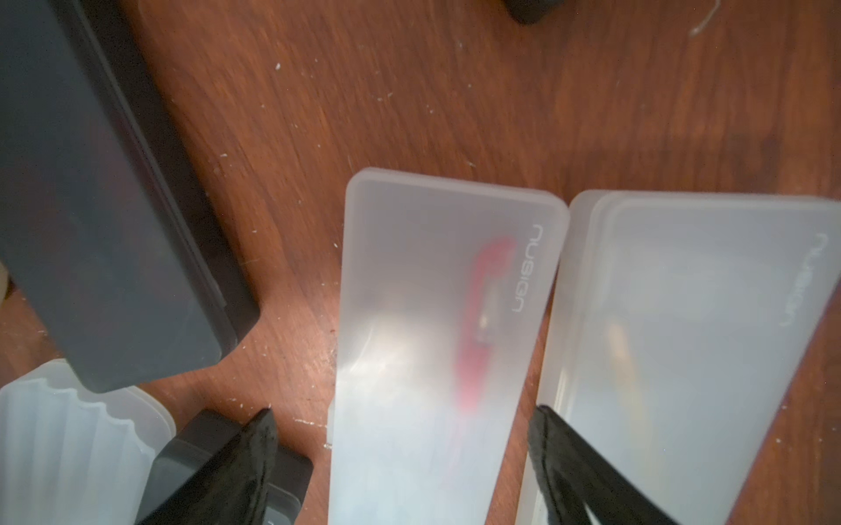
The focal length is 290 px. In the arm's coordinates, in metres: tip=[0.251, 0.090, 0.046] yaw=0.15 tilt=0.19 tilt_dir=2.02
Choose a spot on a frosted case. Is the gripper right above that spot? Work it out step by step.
Frosted case: pixel (416, 340)
Where the gripper would land: (412, 352)
Error right in the image ≈ 0.002 m
Error up in the image ≈ 0.012 m
Image right, in the arm's axes = (cos(yaw), sin(yaw)) = (cos(0.15), sin(0.15)) = (0.989, 0.149)
Image up, in the arm's axes = (-sin(yaw), cos(yaw)) = (-0.149, 0.989)
Move = error right * image right + error up * image up = 0.002 * (0.989, 0.149) + 0.012 * (-0.149, 0.989) = (0.000, 0.012) m
Target = tip + move = (0.251, 0.090) + (0.000, 0.012) = (0.251, 0.102) m
Distance to move = sqrt(0.000^2 + 0.012^2) = 0.012 m
Lined up (within 0.02 m)? 0.012 < 0.02, so yes
